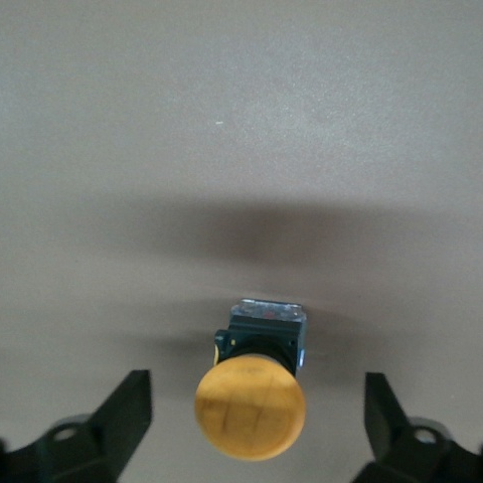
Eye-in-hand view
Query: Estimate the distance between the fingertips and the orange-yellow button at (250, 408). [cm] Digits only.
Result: 3.2
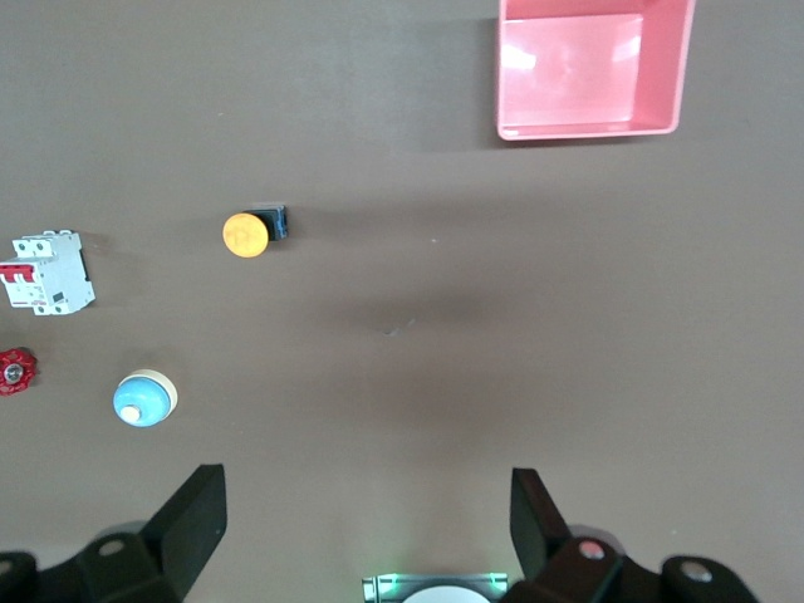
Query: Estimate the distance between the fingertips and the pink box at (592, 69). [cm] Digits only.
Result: 42.8
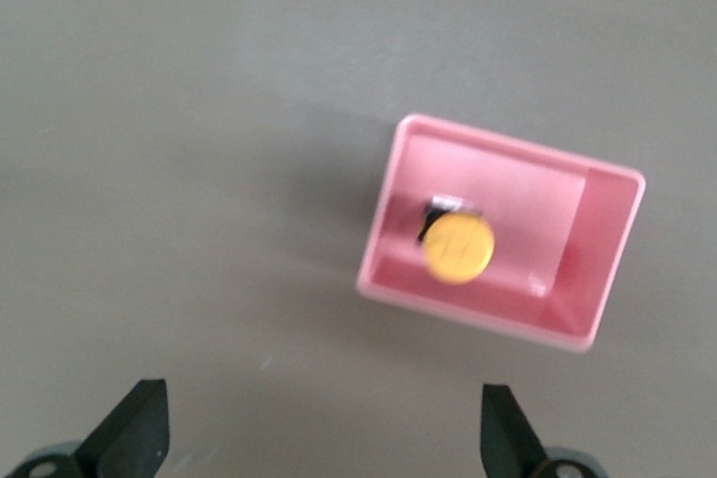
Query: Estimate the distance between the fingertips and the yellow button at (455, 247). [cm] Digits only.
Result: 15.9
